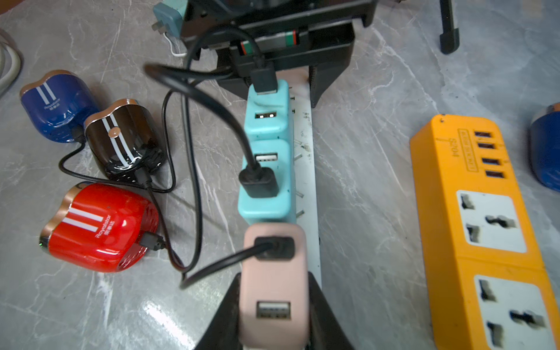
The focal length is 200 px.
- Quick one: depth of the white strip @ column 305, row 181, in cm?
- Approximately 16.5 centimetres.
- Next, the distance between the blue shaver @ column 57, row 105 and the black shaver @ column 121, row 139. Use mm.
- Just about 87 millimetres.
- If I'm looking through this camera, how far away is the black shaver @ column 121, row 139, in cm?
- Its depth is about 16.6 centimetres.
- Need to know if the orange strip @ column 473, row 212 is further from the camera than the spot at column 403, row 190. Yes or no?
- no
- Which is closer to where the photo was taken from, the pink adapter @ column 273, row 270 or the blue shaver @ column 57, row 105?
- Looks like the pink adapter.
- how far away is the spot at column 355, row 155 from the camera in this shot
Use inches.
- Its depth is about 7.2 inches.
